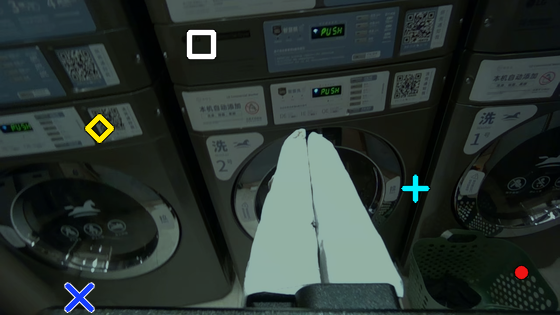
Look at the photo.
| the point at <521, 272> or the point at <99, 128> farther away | The point at <521, 272> |
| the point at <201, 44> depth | 591 millimeters |
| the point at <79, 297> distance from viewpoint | 1147 millimeters |
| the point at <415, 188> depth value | 1009 millimeters |
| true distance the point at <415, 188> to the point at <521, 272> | 475 millimeters |
